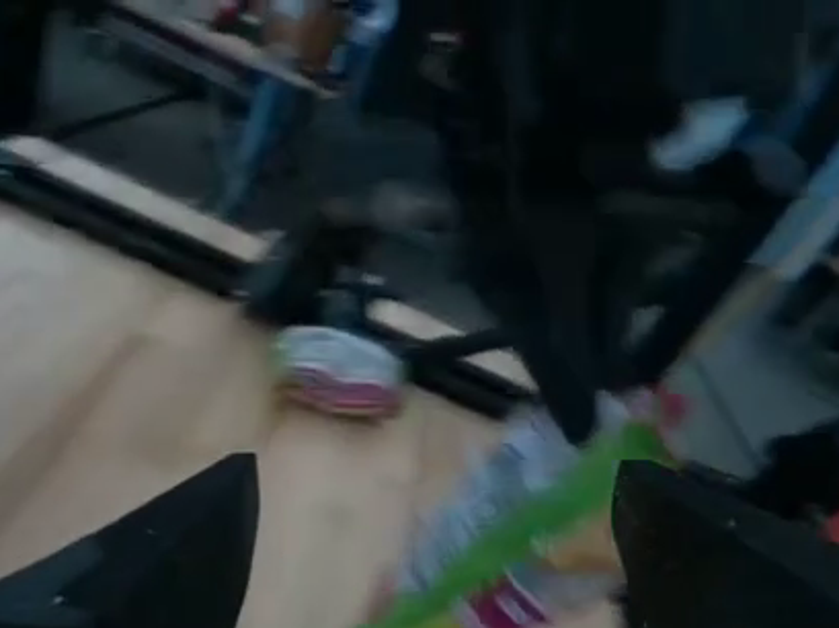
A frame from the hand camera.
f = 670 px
Along the gripper's own axes, the lifted packet at <515, 544> is offset from the fingertips by 1 inch right, 3 inches down and 3 inches forward.
